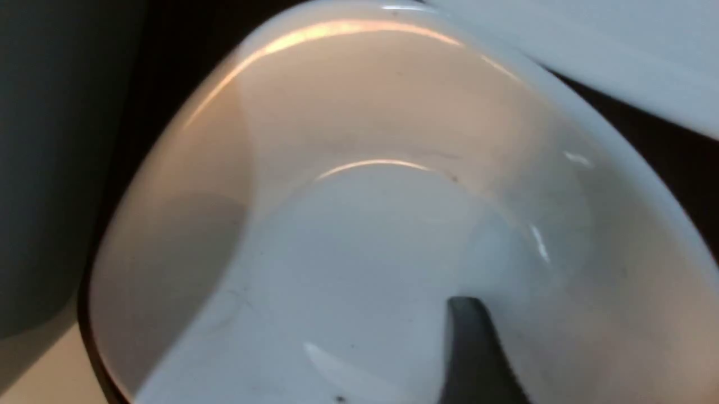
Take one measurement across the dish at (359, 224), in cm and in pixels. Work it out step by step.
Real size ≈ 13.2 cm
Edges: (121, 202), (676, 202)
Size in the image = 676 - 121 = 555 px
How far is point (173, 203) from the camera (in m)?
0.134
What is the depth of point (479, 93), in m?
0.115
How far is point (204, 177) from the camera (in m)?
0.134
